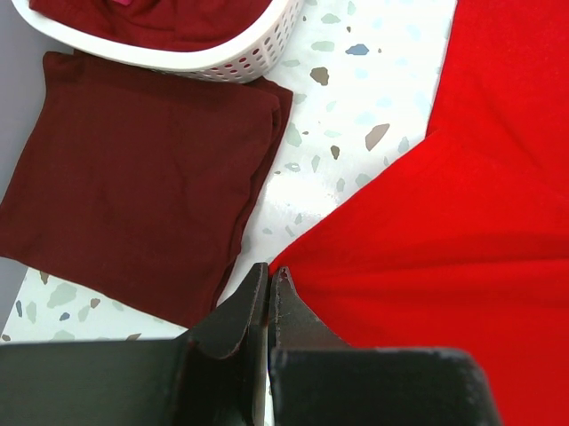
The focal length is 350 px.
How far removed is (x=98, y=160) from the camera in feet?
1.017

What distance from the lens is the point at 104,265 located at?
11.74 inches

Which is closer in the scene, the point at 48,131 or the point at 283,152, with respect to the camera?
the point at 283,152

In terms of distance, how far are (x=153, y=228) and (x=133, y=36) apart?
0.527 feet

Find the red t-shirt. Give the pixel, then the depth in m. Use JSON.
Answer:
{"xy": [444, 223], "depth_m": 0.264}

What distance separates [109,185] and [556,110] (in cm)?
37.1

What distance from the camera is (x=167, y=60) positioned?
23.4 centimetres

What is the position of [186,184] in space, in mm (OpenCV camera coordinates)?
(-89, -27, 297)

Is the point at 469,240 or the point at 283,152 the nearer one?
the point at 469,240

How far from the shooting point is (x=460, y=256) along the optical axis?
0.259m

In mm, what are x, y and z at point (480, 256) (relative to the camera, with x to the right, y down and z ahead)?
(143, 30, 258)

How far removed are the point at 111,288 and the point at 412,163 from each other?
27.3cm

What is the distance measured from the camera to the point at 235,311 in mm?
93

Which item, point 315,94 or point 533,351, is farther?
point 315,94

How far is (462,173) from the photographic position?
267 millimetres

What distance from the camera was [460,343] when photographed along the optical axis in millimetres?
253

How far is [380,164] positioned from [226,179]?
128mm

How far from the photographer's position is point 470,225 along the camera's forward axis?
10.26 inches
